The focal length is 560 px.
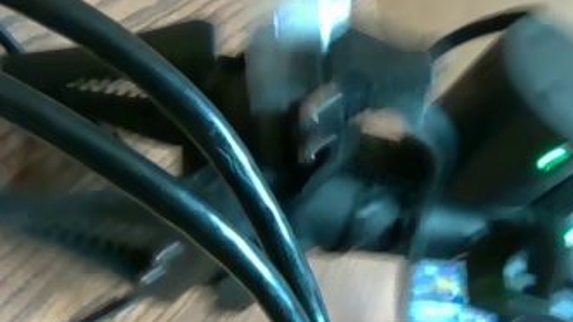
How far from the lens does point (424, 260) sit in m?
0.251

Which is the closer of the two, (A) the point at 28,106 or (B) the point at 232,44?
(A) the point at 28,106

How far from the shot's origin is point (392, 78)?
16.0 centimetres

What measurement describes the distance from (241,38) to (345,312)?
11.52 inches

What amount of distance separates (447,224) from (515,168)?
0.049 m

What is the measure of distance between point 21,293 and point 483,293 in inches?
7.65

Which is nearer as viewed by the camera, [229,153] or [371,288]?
[229,153]

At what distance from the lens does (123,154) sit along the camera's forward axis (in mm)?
71

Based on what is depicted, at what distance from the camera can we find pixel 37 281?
0.721 ft

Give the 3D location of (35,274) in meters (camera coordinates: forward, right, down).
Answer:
(0.219, -0.095, 0.043)

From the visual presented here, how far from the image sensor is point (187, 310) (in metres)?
0.309

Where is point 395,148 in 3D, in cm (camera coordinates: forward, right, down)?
(22.8, 4.5, -0.5)

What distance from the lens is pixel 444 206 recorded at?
9.13 inches

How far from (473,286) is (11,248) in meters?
0.196

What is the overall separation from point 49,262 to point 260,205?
17.3 centimetres

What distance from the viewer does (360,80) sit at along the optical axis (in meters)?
0.156

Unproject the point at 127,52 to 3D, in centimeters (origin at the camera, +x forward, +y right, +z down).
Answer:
(7.6, -2.0, -1.4)

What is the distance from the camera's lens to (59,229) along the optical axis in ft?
0.636

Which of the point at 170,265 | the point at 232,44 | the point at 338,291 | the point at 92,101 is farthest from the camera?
the point at 338,291

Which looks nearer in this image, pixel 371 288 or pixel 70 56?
pixel 70 56

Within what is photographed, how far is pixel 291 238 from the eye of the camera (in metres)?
0.084

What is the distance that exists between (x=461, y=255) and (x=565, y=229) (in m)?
0.048

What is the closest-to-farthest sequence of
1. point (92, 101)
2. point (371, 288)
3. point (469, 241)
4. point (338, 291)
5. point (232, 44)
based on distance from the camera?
point (92, 101)
point (469, 241)
point (232, 44)
point (338, 291)
point (371, 288)
